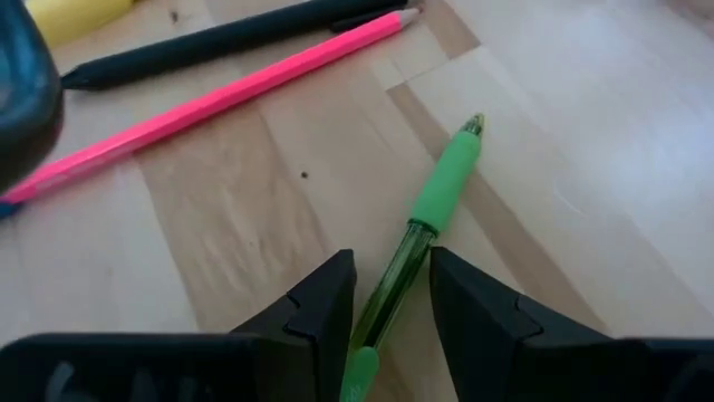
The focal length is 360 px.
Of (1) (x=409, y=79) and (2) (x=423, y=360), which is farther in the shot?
(1) (x=409, y=79)

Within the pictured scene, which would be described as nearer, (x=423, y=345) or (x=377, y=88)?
(x=423, y=345)

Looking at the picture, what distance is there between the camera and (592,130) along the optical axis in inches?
4.68

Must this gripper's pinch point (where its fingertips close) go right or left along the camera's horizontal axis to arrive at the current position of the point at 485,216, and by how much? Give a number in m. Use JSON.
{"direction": "right", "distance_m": 0.029}

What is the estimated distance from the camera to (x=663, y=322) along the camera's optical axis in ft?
0.329

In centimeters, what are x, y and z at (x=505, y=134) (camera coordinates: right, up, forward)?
(4.9, 2.4, 12.1)

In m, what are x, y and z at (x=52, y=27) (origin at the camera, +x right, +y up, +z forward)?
(-0.122, 0.070, 0.142)

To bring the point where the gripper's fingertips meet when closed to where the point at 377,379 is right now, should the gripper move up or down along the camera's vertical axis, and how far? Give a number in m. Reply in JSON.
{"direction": "down", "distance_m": 0.031}

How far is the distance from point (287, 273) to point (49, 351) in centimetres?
7.9

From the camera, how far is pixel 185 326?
10.9 centimetres

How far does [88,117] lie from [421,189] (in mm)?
125

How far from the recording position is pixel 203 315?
0.110 m

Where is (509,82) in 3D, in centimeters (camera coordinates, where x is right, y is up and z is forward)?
(5.3, 4.3, 12.7)

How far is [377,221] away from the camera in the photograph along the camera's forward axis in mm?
116

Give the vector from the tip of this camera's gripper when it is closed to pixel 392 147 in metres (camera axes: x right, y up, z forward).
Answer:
(0.001, 0.038, 0.014)

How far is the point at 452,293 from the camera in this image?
84 millimetres

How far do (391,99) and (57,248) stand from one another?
12.4 centimetres

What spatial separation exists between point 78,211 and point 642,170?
0.612 feet

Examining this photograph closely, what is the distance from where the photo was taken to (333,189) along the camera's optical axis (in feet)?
0.394

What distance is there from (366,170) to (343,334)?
5.6 cm

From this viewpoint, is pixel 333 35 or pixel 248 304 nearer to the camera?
pixel 248 304

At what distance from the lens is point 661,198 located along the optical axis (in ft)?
0.362

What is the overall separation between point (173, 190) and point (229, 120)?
0.031 m

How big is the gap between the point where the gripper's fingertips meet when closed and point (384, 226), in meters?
0.014

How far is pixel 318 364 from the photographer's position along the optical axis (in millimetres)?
61
